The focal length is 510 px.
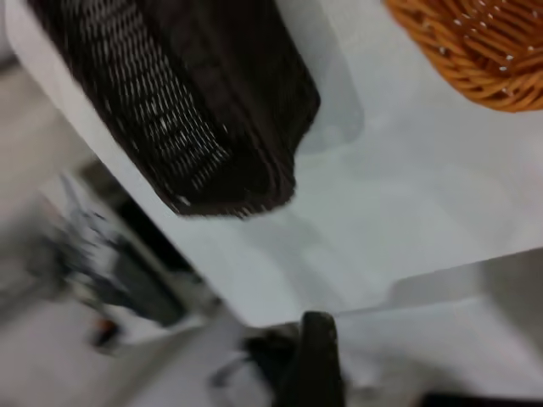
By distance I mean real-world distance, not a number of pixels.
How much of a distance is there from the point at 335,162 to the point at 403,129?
99 mm

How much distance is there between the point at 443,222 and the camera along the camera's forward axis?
451 millimetres

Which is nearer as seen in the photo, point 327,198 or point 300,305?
point 327,198

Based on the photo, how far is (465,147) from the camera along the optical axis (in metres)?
0.386

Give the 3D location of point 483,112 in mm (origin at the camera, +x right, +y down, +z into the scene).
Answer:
(149, -66, 358)

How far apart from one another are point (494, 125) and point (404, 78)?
73mm

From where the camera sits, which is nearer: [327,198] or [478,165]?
[478,165]

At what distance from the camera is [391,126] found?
1.395 ft

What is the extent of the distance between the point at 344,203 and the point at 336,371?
445 mm

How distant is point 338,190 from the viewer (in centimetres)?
52.7

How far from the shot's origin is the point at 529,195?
372mm

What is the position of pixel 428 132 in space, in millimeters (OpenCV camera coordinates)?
(125, -58, 403)

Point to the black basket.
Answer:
(170, 101)

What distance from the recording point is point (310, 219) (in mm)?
601

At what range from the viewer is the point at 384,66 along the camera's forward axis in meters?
0.394

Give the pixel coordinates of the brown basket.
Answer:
[475,42]

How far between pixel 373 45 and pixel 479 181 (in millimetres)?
131

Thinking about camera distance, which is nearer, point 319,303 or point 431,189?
point 431,189

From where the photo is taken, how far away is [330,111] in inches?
18.35
